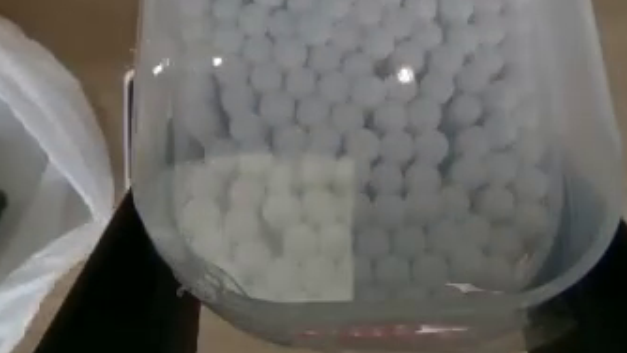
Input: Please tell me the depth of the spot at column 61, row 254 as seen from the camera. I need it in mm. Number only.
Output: 458
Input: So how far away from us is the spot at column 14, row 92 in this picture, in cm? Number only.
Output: 49.2
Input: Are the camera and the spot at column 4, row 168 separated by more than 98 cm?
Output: nope
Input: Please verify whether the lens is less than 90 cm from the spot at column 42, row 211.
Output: yep
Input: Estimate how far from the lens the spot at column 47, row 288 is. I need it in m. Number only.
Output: 0.474
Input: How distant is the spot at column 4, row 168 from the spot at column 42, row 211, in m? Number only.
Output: 0.054
